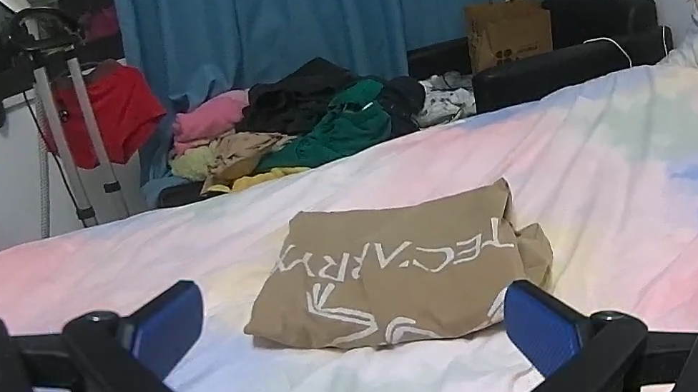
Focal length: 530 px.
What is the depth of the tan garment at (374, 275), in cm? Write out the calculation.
Actual span: about 26.6 cm
Edge pixels: (258, 295), (550, 247)
Apparent span = sqrt((550 - 258)^2 + (295 - 247)^2) = 296 px
Depth = focal length * actual span / apparent span = 530 * 26.6 / 296 = 47.6 cm
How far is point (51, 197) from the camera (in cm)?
168.0
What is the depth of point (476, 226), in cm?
49.9
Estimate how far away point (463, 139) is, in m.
0.785
